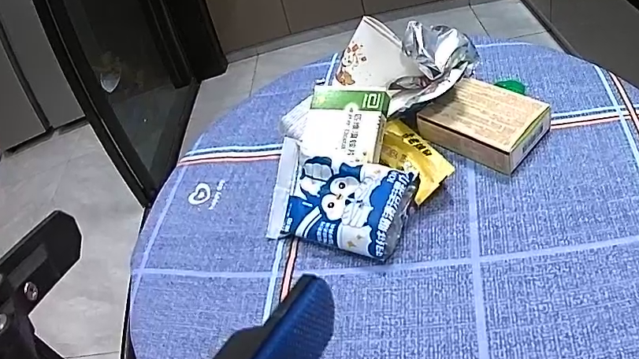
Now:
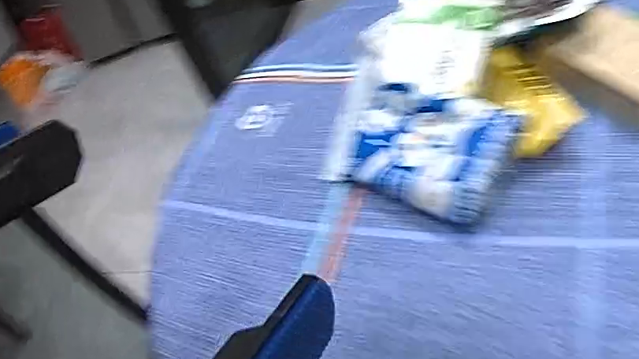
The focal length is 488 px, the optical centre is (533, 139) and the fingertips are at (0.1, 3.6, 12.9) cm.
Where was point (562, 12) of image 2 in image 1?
[434, 90]
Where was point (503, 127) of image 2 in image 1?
[400, 182]
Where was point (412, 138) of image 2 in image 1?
[333, 198]
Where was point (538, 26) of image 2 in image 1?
[417, 103]
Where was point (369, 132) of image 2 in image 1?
[300, 197]
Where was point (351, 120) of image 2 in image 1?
[285, 189]
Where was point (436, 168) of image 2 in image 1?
[354, 218]
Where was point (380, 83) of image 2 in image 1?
[304, 158]
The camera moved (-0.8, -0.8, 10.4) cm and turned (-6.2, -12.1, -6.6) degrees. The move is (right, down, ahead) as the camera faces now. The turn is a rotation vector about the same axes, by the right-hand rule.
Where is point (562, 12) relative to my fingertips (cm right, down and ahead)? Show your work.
Match in image 1: (434, 90)
Lens distortion: too large to triangulate
Estimated depth ≈ 33.8 cm
Right of the camera ≈ 2.1 cm
Down from the camera ≈ -9.1 cm
Offset = (right, down, depth) - fingertips = (2.1, -9.1, 33.8) - (0.1, 3.6, 12.9) = (2.0, -12.7, 20.9) cm
Between the fingers? no
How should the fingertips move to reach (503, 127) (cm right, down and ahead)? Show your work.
Match in image 1: (400, 182)
Lens distortion: small
With the camera's turn undone = (400, 182) rotated by (6.2, 12.1, 6.6) degrees = (505, 119)
Disparity in y = 119 - 127 = -8 px, too small to triangulate
Estimated depth ≈ 29.3 cm
Right of the camera = (x - centre x) · depth / focal length = (503 - 533) · 29.3 / 488 = -1.8 cm
Down from the camera = (y - centre y) · depth / focal length = (127 - 139) · 29.3 / 488 = -0.7 cm
Offset = (right, down, depth) - fingertips = (-1.8, -0.7, 29.3) - (0.1, 3.6, 12.9) = (-1.9, -4.3, 16.4) cm
Between the fingers? no
